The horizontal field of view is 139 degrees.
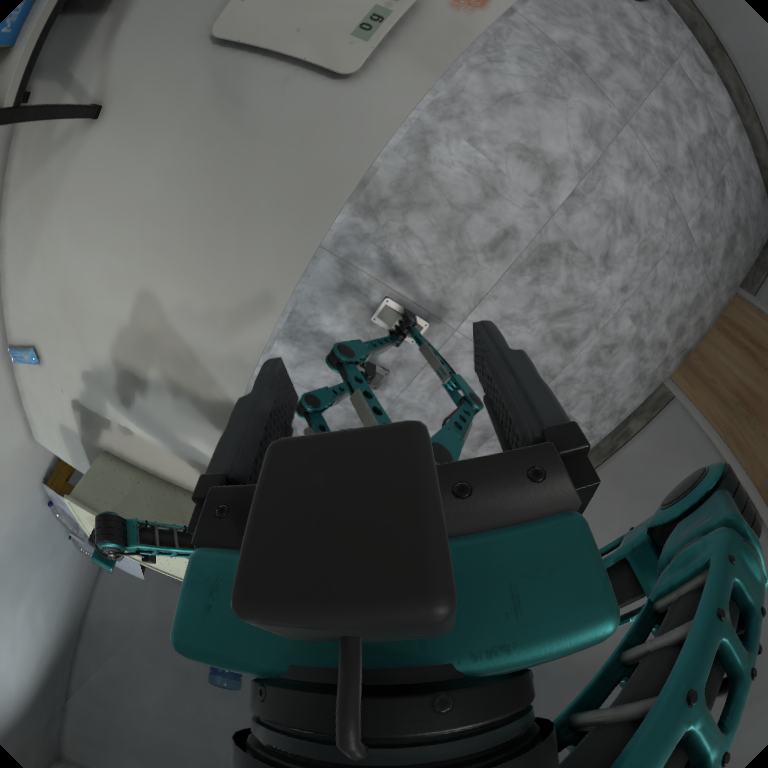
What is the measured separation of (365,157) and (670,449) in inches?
79.91

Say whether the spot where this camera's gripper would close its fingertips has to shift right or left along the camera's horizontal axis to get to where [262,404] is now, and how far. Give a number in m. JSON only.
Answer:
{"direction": "left", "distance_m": 0.048}

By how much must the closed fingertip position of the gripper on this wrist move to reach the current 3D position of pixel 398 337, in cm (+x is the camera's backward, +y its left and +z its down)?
(-98.0, -5.5, -15.7)

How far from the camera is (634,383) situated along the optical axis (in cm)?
145.8

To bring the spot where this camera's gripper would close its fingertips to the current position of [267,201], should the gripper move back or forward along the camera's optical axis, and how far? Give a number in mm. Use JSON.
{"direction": "forward", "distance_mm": 193}

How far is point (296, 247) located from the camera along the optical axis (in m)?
0.39

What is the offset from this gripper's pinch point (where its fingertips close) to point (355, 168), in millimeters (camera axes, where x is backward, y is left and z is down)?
(-175, 33, -259)

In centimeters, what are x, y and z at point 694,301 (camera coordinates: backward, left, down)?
(-112.3, -173.5, -46.1)

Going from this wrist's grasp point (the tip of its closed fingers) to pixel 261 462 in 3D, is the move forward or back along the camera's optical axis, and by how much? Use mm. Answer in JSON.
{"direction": "back", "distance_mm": 43}

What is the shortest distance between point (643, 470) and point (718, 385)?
698 mm

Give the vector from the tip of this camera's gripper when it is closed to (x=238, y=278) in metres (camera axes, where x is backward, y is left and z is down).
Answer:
(-0.256, 0.211, -0.143)

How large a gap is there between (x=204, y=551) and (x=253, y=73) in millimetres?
482

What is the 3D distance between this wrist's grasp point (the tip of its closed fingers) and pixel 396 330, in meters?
1.00

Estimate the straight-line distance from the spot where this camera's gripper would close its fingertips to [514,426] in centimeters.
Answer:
7.7

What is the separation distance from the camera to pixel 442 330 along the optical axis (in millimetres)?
1258

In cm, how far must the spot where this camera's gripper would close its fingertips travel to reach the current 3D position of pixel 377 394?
129.1

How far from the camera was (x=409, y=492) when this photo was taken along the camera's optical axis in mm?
44

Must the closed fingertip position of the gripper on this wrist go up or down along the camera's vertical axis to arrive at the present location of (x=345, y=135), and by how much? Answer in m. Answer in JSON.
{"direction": "up", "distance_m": 0.295}

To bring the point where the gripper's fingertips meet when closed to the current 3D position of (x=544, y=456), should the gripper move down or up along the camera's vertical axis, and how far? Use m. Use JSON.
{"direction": "down", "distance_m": 0.028}

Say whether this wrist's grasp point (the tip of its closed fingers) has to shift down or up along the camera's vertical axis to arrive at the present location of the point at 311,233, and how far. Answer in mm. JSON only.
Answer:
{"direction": "up", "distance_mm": 189}
